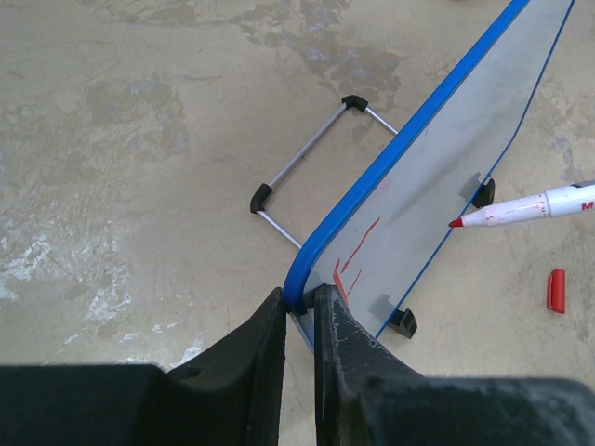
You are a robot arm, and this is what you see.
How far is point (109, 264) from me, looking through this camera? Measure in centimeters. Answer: It's 30.6 centimeters away.
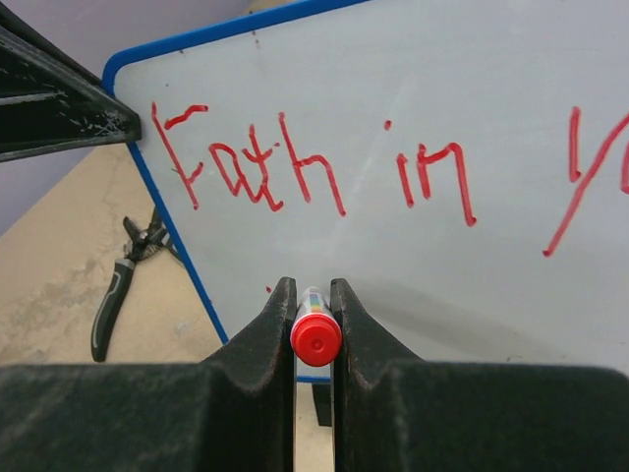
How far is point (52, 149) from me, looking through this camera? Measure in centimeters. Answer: It's 19.2 centimeters away.
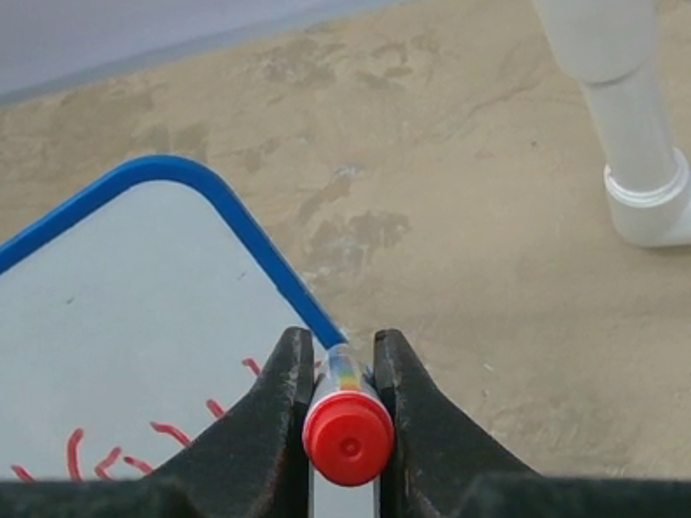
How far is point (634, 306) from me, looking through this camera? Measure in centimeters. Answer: It's 33.3 centimeters away.
